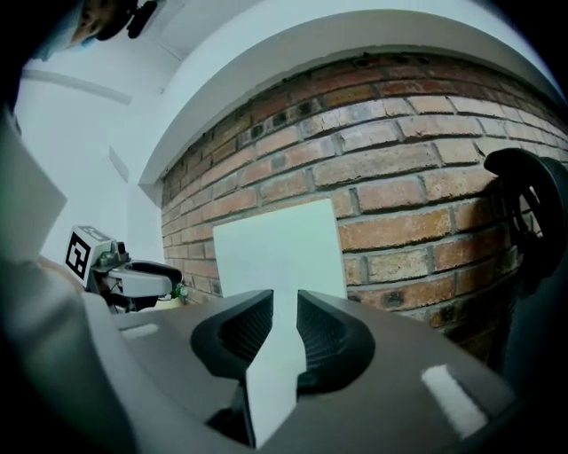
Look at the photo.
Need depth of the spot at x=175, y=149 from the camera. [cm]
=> 39.2 centimeters.
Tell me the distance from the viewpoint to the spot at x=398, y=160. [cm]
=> 17.6 centimeters.
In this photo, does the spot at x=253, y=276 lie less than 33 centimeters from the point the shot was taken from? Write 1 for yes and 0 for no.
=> 1
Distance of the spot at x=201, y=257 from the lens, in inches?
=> 15.5 inches.
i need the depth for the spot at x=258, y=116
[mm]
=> 303 millimeters.
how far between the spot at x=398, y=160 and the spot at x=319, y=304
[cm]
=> 25.1 centimeters.
